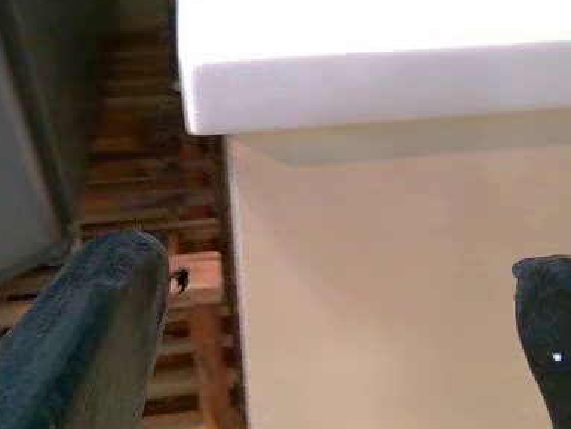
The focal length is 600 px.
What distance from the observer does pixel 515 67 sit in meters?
0.266

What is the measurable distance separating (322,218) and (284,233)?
22mm

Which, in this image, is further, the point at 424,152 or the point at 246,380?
the point at 246,380

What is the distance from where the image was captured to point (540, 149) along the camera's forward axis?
0.993 feet

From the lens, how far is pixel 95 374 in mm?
68

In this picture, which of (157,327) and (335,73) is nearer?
(157,327)

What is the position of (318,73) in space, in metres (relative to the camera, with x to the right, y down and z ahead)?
(0.014, -0.061, 0.257)

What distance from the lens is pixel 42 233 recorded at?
12.75 inches

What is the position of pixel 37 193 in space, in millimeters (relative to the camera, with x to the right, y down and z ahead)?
(-127, -11, 309)

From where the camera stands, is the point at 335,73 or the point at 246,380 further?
the point at 246,380

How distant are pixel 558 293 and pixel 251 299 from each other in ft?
0.889

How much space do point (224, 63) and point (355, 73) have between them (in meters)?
0.056

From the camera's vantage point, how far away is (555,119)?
0.954 feet

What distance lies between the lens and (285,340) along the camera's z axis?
37.2 centimetres

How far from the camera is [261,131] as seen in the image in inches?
10.86

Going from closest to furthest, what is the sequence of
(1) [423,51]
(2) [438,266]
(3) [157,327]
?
(3) [157,327]
(1) [423,51]
(2) [438,266]

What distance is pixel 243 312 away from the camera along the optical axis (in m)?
0.353

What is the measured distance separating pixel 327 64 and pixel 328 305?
0.155 metres

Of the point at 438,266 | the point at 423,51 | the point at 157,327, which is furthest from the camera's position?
the point at 438,266

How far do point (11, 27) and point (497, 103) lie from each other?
22.1cm

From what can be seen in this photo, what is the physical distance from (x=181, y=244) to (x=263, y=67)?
0.598 feet

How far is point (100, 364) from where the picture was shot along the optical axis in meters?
0.069

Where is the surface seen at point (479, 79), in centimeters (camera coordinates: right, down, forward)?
(8.7, -6.0, 26.6)
